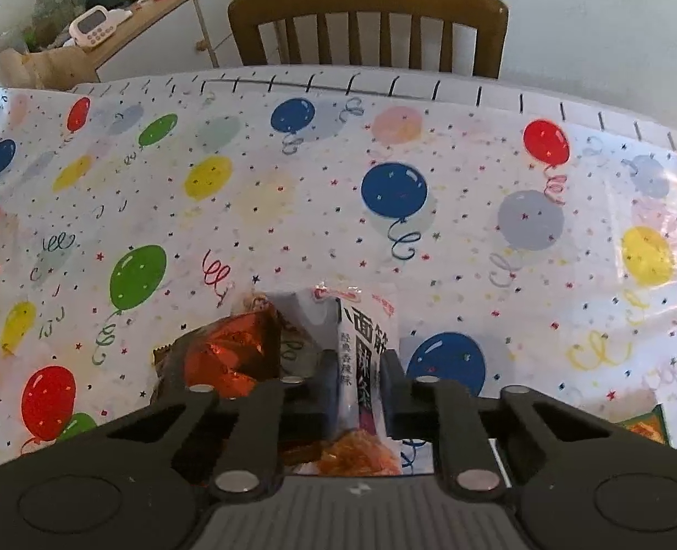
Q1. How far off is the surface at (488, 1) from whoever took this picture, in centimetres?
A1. Approximately 45.0 cm.

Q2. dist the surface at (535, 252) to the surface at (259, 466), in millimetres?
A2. 213 mm

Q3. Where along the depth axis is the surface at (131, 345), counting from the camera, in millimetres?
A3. Approximately 225 mm.

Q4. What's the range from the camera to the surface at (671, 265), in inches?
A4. Looks like 8.0 in.

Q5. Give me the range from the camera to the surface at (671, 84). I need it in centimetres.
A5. Roughly 70.3 cm.

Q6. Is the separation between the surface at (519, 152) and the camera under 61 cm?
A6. yep

